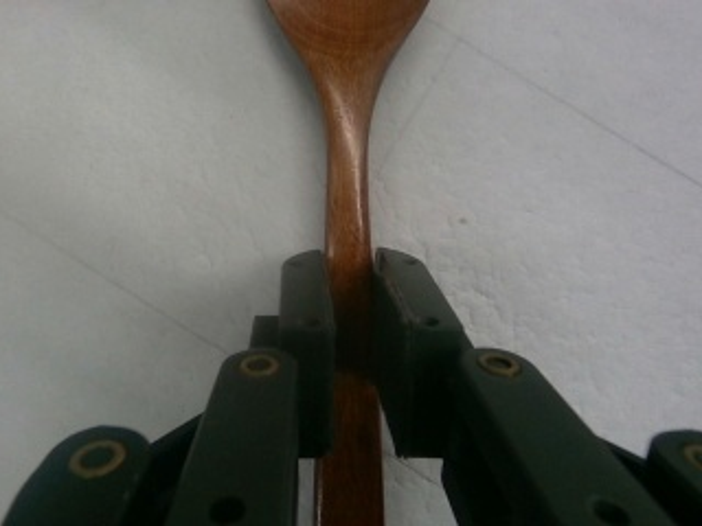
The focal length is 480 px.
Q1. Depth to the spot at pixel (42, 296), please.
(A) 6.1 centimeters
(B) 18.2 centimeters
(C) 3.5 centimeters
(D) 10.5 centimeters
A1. (D) 10.5 centimeters

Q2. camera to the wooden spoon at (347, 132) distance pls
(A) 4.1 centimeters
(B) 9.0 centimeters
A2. (B) 9.0 centimeters

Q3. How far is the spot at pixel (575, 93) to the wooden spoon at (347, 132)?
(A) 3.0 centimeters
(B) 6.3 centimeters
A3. (B) 6.3 centimeters

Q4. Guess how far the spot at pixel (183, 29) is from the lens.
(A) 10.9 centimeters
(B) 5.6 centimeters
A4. (A) 10.9 centimeters

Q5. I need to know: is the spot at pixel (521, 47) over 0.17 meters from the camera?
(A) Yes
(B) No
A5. (B) No

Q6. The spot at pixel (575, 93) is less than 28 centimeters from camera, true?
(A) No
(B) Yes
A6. (B) Yes

